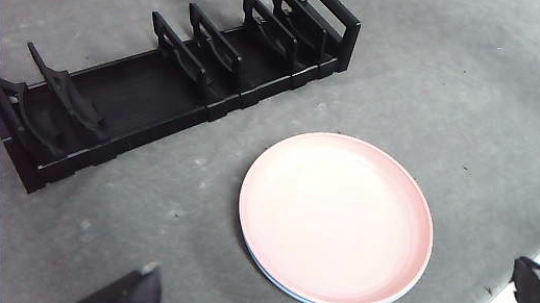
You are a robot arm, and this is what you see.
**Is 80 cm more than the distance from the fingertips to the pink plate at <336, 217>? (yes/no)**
yes

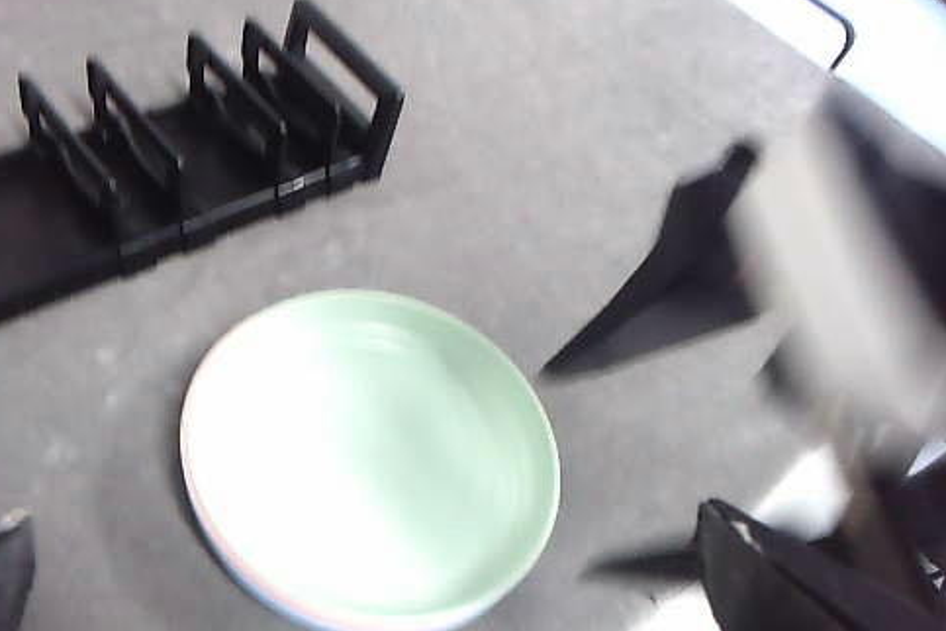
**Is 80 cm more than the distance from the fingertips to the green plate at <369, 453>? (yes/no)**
yes

